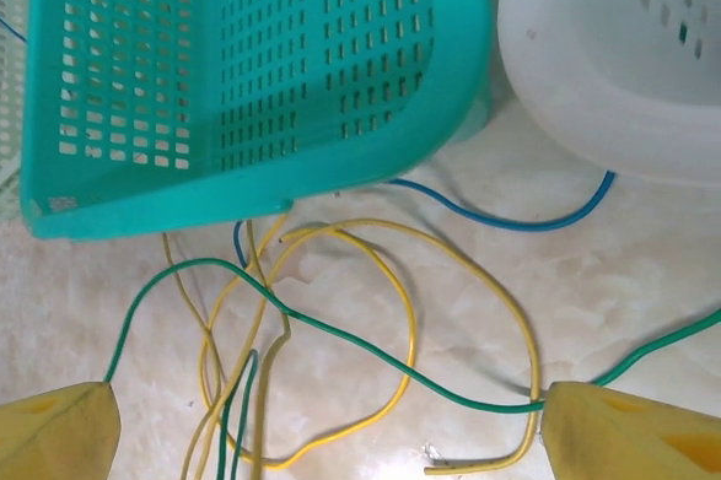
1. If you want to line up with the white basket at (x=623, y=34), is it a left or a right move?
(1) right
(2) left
(1)
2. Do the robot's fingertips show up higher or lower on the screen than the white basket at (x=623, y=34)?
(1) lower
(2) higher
(1)
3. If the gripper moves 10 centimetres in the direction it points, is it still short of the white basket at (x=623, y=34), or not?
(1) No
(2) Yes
(1)
